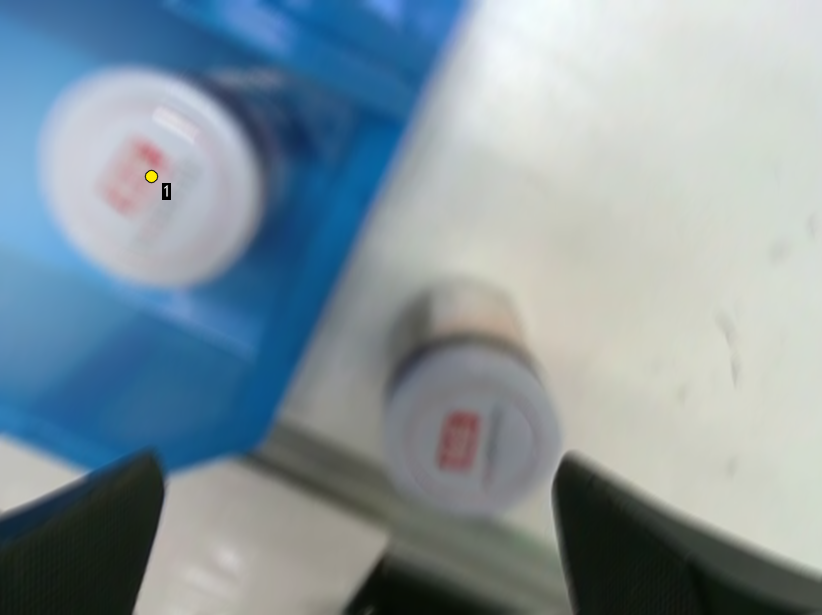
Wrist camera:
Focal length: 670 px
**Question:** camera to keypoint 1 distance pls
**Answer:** 7.4 inches

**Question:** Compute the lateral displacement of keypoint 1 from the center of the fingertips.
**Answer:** left 2.4 inches

